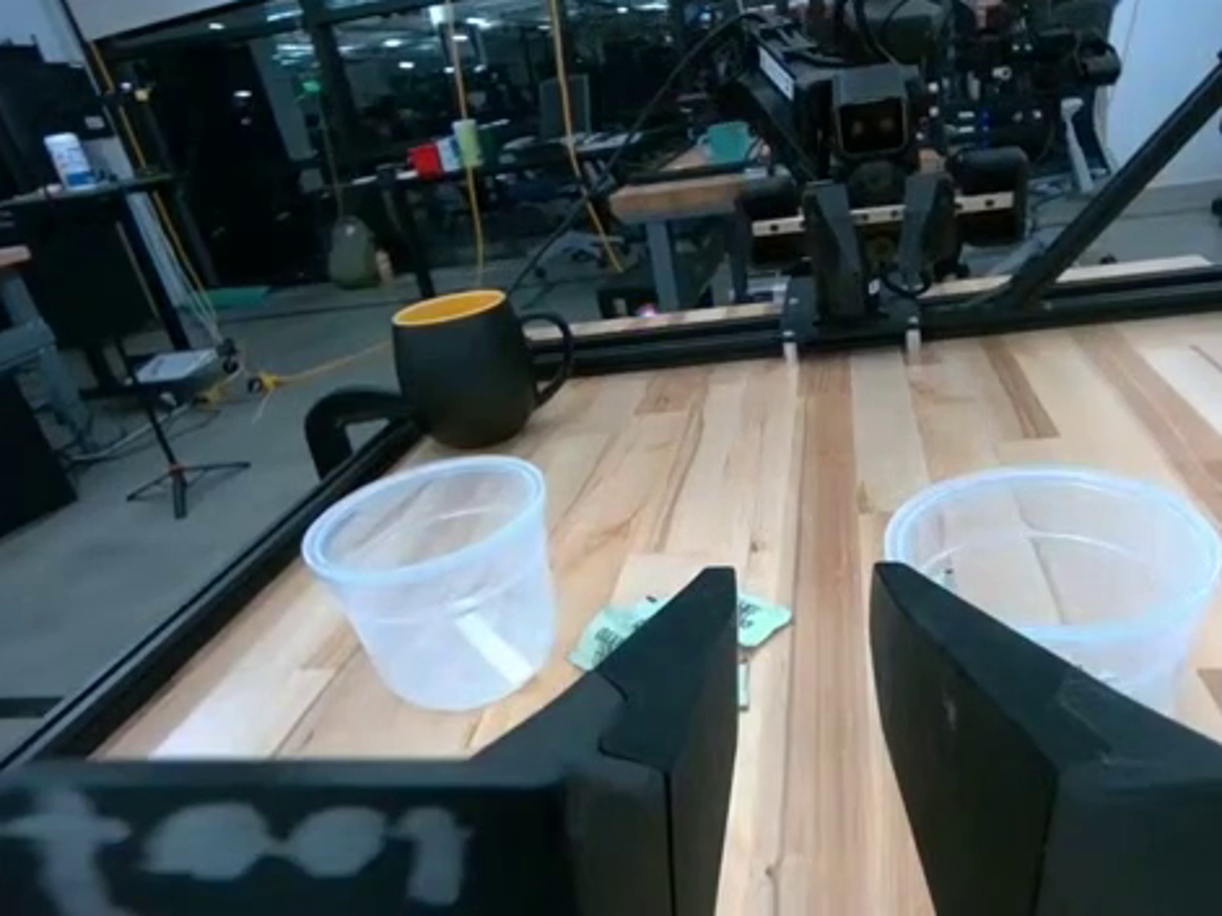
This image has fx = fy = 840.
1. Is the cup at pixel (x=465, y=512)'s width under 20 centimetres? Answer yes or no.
Yes.
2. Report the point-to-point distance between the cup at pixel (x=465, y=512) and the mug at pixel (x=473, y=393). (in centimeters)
Approx. 23.4 centimetres.
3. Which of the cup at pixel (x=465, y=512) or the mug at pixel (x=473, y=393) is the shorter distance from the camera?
The cup.
